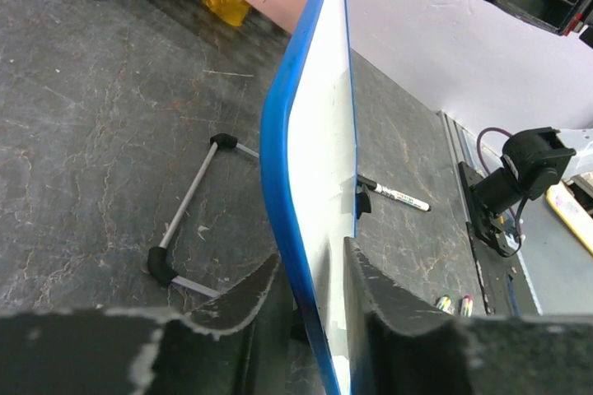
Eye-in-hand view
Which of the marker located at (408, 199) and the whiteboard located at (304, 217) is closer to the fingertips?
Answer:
Comparing distances from the fingertips to the whiteboard and to the marker located at (408, 199), the shorter one belongs to the whiteboard.
